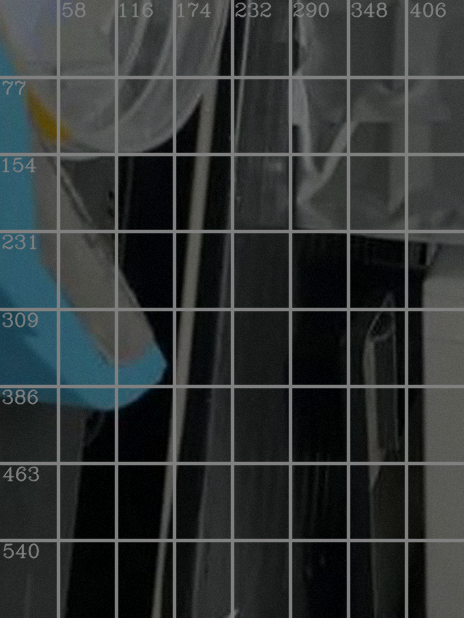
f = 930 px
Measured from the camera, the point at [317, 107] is 31.7 centimeters away.
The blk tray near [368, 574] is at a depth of 36.3 centimeters.
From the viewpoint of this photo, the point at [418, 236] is 31.1 centimeters away.
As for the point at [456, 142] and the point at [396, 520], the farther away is the point at [396, 520].
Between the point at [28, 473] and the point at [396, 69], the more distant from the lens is the point at [396, 69].
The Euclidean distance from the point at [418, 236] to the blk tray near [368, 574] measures 13.6 centimeters.
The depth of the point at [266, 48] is 29.6 centimeters.
